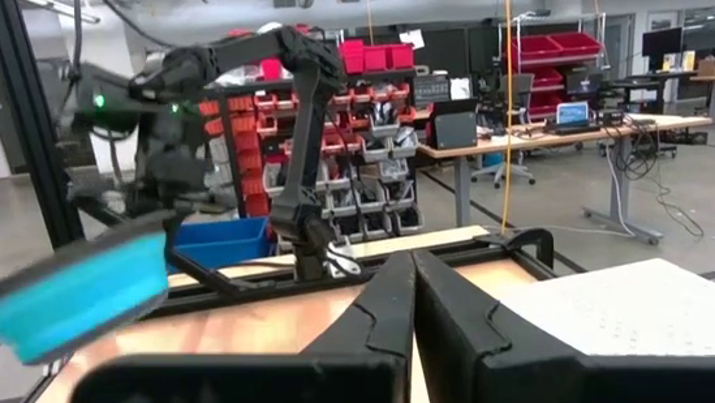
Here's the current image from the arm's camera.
Question: Which is at a greater distance from the camera, pixel (x=694, y=214) or pixel (x=548, y=38)?
A) pixel (x=548, y=38)
B) pixel (x=694, y=214)
Answer: A

Question: Which is at a greater distance from the camera, pixel (x=671, y=85) or pixel (x=294, y=219)?
A) pixel (x=294, y=219)
B) pixel (x=671, y=85)
Answer: B

Question: Which is at a greater distance from the camera, pixel (x=651, y=144) or pixel (x=233, y=24)?
A) pixel (x=233, y=24)
B) pixel (x=651, y=144)
Answer: A

Question: Range to pixel (x=255, y=119)?
A) 8.4 feet
B) 24.9 feet
C) 14.4 feet
Answer: A

Question: Measure the straight-line distance from pixel (x=694, y=214) to pixel (x=671, y=85).
A) 44.7 feet
B) 21.0 feet
C) 9.8 feet
D) 4.6 feet
Answer: C

Question: Pixel (x=255, y=119) from pixel (x=548, y=38), distance?
A) 25.5 feet
B) 13.0 feet
C) 6.6 feet
Answer: B

